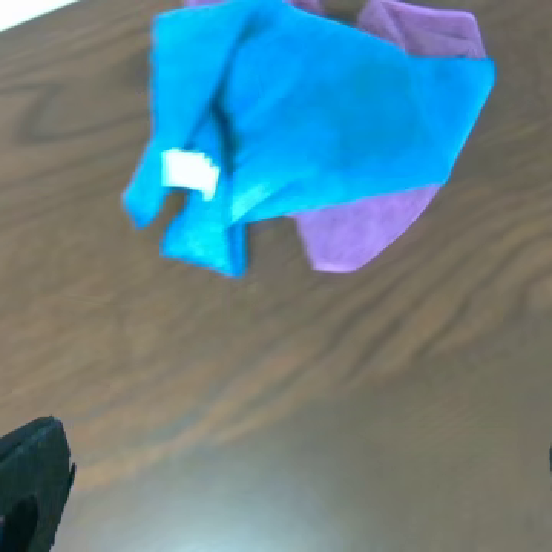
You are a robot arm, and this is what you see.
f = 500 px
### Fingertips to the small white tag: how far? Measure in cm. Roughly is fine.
23 cm.

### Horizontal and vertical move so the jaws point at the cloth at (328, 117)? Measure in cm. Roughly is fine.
Right 1 cm, up 3 cm.

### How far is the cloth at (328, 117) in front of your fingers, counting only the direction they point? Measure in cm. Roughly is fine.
23 cm.

